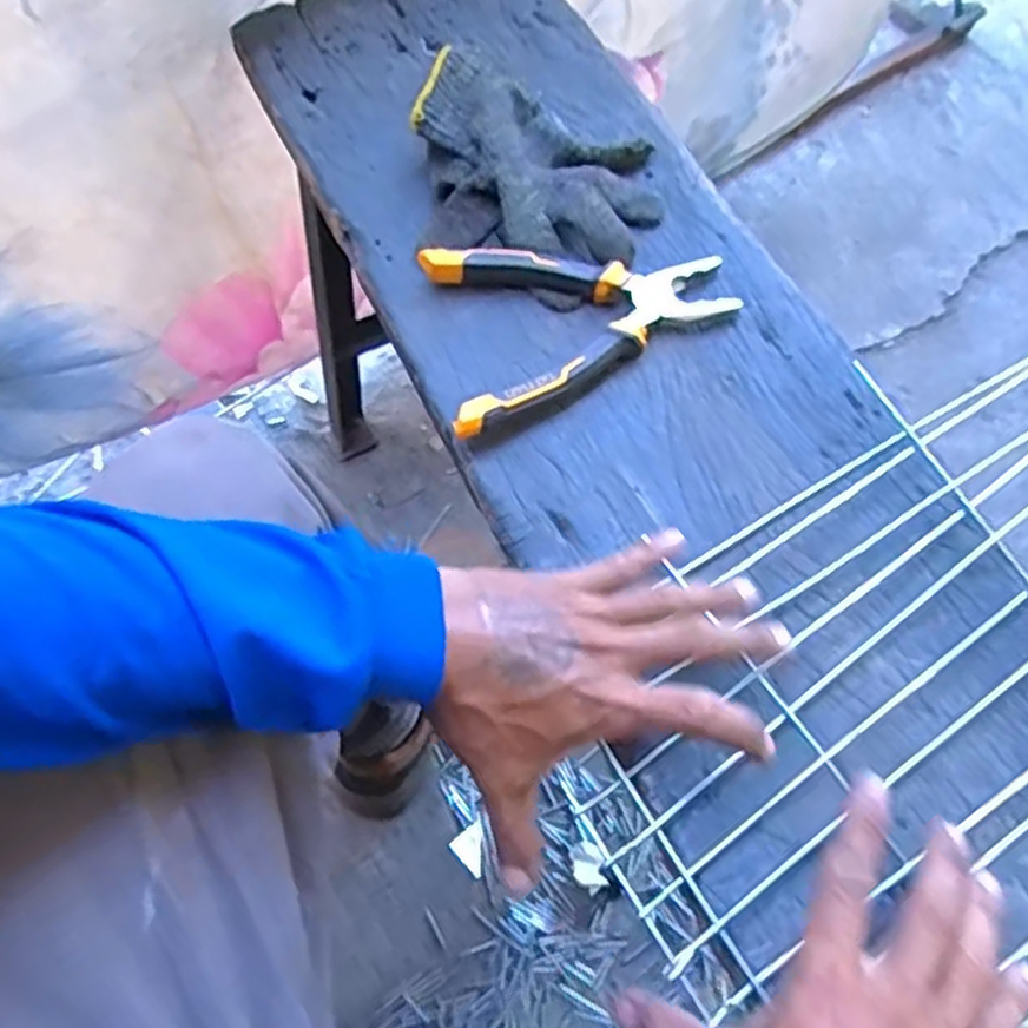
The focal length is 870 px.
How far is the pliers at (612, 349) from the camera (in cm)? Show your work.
Edge pixels: (417, 255), (741, 308)
Real span across the line of sight ≈ 20.1 cm
Span in the image = √((741 - 417)² + (308 - 255)²) = 328 px
Depth = focal length · real span / span in the image = 870 · 20.1 / 328 = 53.3 cm
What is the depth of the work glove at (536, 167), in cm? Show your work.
Edge pixels: (419, 91), (658, 225)
Real span across the line of sight ≈ 18.2 cm
Span in the image = √((658 - 419)² + (225 - 91)²) = 274 px
Depth = focal length · real span / span in the image = 870 · 18.2 / 274 = 57.8 cm
